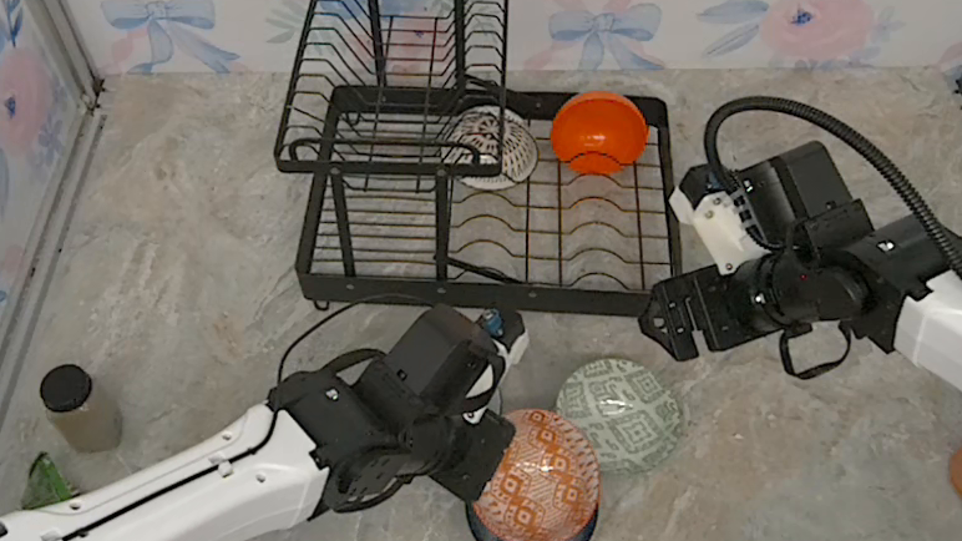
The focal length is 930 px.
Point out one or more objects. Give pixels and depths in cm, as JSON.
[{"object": "black lid jar", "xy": [67, 395], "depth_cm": 84.4}]
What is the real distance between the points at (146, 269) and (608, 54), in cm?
64.0
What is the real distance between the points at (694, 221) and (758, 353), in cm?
28.3
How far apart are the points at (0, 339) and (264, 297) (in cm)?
30.4
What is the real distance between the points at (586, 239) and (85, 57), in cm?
69.4
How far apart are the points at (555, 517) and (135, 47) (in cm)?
81.1
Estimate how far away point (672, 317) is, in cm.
74.4
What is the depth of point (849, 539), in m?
0.863
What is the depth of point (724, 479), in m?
0.900
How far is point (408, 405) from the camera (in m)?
0.628
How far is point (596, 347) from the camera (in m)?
0.988
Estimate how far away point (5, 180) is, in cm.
108.4
